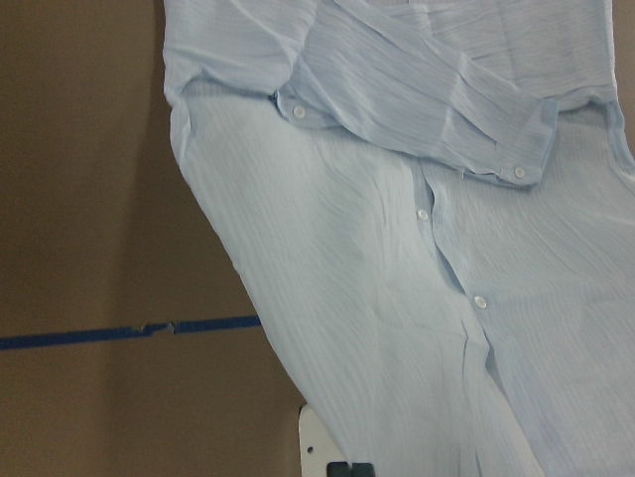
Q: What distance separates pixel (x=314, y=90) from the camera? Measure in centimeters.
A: 39.2 cm.
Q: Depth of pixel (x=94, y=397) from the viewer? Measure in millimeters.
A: 385 mm.
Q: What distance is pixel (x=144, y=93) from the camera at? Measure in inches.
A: 15.9 in.
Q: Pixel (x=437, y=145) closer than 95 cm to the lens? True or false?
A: True.
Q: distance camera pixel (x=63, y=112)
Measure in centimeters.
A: 38.5 cm.
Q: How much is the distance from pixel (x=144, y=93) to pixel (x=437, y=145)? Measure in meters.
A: 0.266 m.
